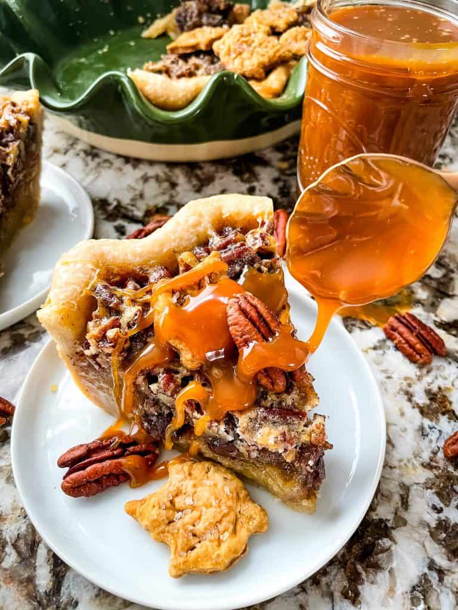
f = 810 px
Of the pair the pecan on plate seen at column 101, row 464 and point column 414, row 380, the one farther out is point column 414, row 380.
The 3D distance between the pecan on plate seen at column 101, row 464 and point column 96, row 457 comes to 5 mm.
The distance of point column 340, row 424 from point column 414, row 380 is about 43 mm.
